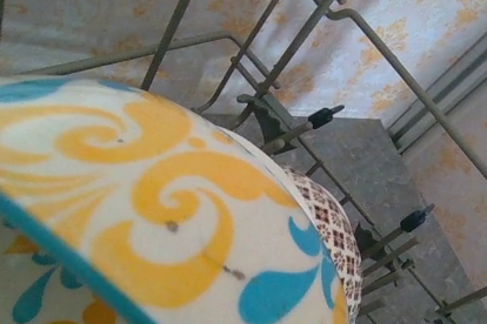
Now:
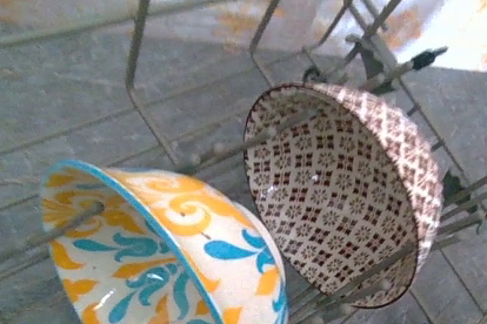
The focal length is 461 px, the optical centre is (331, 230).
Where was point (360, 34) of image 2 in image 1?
[252, 93]
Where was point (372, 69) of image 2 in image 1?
[268, 127]
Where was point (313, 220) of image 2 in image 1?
hidden
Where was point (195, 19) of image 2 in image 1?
hidden
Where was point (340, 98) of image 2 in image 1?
hidden
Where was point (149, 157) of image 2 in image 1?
hidden
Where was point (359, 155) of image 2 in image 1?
hidden
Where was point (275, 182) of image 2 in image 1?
hidden
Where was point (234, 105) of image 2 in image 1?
hidden
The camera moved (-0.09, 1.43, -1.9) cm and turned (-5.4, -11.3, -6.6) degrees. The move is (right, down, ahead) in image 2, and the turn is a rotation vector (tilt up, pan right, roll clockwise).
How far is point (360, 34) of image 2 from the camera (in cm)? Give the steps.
Match in image 1: (252, 93)
Lens distortion: small
Without the rotation = (252, 93) rotated by (5.4, 11.3, 6.6) degrees = (362, 43)
Shift in y = 43 - 34 = 9 px, too small to triangulate
Depth by eye ≈ 38.7 cm
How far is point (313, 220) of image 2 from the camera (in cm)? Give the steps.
Match in image 1: hidden, so can't triangulate
Depth by eye ≈ 27.5 cm
